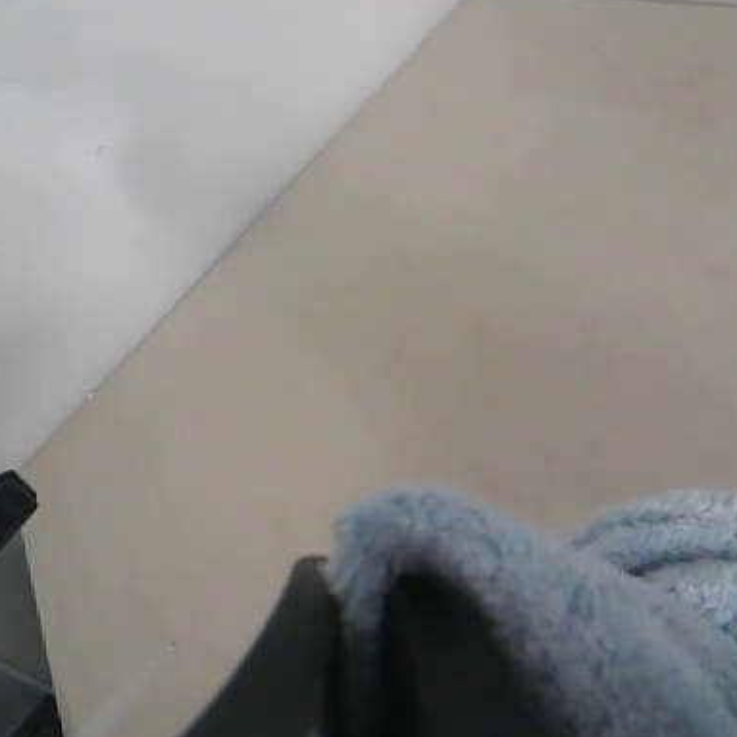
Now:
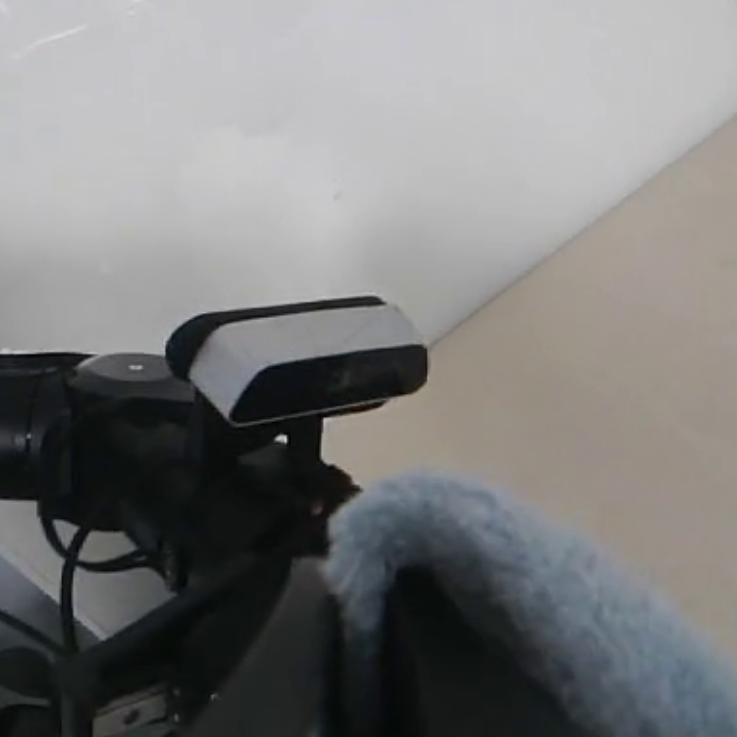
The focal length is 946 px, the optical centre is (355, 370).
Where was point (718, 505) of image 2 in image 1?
[444, 373]
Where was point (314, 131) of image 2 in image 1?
[33, 82]
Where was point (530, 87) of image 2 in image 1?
[242, 16]
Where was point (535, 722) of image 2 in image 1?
on the gripper
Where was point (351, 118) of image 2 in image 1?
[68, 65]
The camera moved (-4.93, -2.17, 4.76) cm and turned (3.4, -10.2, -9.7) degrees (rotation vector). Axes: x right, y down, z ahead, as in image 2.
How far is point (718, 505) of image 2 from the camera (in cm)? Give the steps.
Same point in image 1: (444, 373)
Lens distortion: small
Without the rotation = (444, 373) rotated by (-3.4, 10.2, 9.7) degrees = (612, 460)
Disparity in x = 612 - 718 = -106 px
Pixels from centre = 612 - 355 = 257 px
Depth = (focal length * move right - pixels from centre * move ahead) / disparity = (946 * (-4.93) - 257 * 4.76) / (-106) = (-4663.78 - 1223.32) / (-106) = -5887.1 / (-106) = 55.5 cm
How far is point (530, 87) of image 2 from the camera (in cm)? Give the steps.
Same point in image 1: (242, 16)
Lens distortion: small
Without the rotation = (242, 16) rotated by (-3.4, 10.2, 9.7) degrees = (466, 79)
Disparity in x = 466 - 530 = -64 px
Pixels from centre = 466 - 355 = 111 px
Depth = (focal length * move right - pixels from centre * move ahead) / disparity = (946 * (-4.93) - 111 * 4.76) / (-64) = (-4663.78 - 528.36) / (-64) = -5192.14 / (-64) = 81.1 cm
